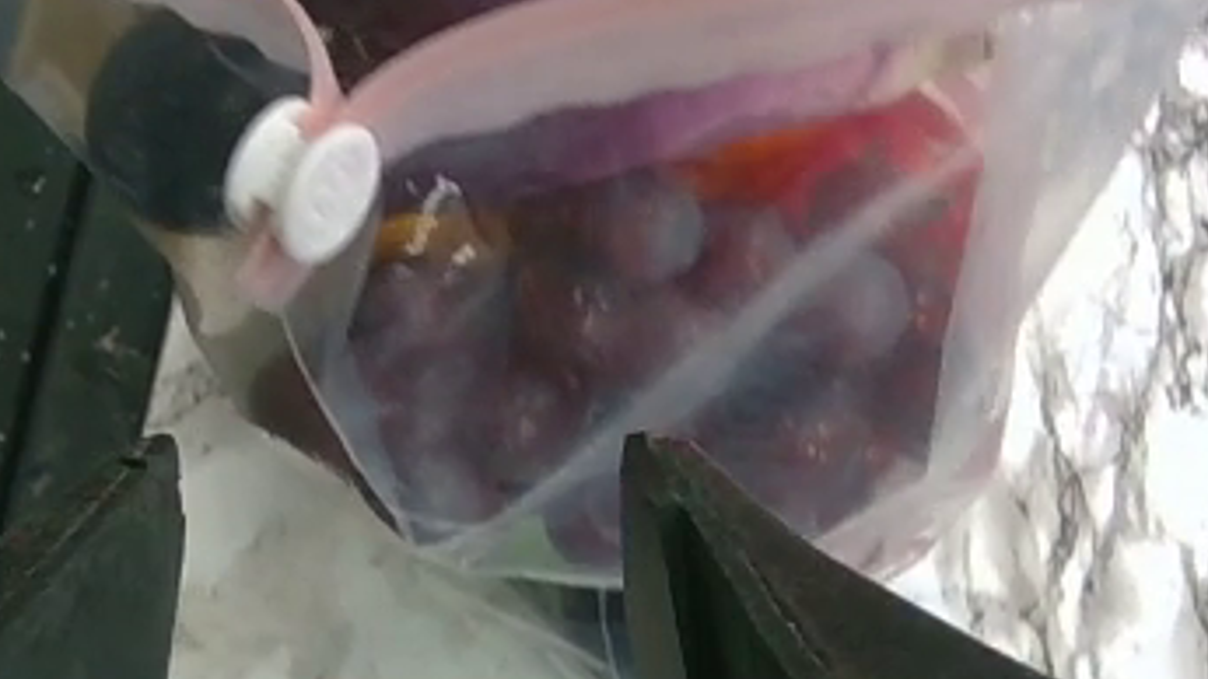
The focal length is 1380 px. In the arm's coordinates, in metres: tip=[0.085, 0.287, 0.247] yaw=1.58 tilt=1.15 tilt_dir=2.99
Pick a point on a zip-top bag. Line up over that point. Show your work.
Zip-top bag: at (649, 12)
Where the gripper would land: (152, 577)
Error right in the image ≈ 0.016 m
Error up in the image ≈ 0.043 m
Image right, in the arm's axes = (cos(yaw), sin(yaw)) = (cos(1.58), sin(1.58)) = (-0.009, 1.000)
Image up, in the arm's axes = (-sin(yaw), cos(yaw)) = (-1.000, -0.009)
Move = error right × image right + error up × image up = 0.016 × (-0.009, 1.000) + 0.043 × (-1.000, -0.009) = (-0.043, 0.016) m
Target = tip + move = (0.085, 0.287) + (-0.043, 0.016) = (0.042, 0.303) m
Length of the move = √((-0.043)² + 0.016²) = 0.046 m
Lined up before the move (within 0.02 m)? 0.046 ≥ 0.02, so no
